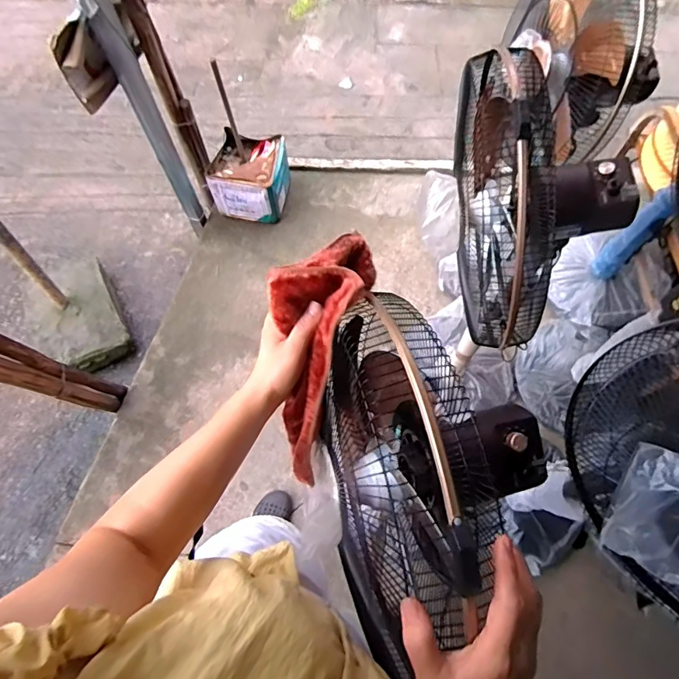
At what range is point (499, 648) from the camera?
304mm

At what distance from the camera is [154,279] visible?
76.73 inches

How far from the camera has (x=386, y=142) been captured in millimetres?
2455

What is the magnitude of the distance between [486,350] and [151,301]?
1.374 metres

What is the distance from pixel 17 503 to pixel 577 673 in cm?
175.0

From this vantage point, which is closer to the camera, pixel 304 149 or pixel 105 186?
pixel 105 186

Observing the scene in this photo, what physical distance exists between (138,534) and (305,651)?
0.618 ft

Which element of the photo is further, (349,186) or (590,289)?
(349,186)

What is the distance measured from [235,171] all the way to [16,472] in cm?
125.9

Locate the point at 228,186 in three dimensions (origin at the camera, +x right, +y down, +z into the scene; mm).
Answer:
(-379, -522, 1543)

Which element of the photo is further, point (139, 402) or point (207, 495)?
point (139, 402)

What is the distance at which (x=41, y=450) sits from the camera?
1589 mm

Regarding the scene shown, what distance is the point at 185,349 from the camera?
1518 mm

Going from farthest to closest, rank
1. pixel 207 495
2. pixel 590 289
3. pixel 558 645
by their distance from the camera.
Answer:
pixel 590 289 > pixel 558 645 > pixel 207 495

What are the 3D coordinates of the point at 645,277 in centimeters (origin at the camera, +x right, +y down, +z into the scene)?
(102.0, -20.5, 150.9)

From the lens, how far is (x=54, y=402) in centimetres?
166.0

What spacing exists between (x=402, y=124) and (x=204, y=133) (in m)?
1.089

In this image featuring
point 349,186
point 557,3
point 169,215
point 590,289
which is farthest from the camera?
point 169,215

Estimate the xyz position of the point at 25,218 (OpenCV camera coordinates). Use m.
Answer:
(-1.417, -0.545, 2.045)

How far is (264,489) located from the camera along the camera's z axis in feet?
4.448

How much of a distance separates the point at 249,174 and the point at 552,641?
1.680 m

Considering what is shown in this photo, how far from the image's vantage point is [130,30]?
1.112 meters

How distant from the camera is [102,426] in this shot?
1635mm
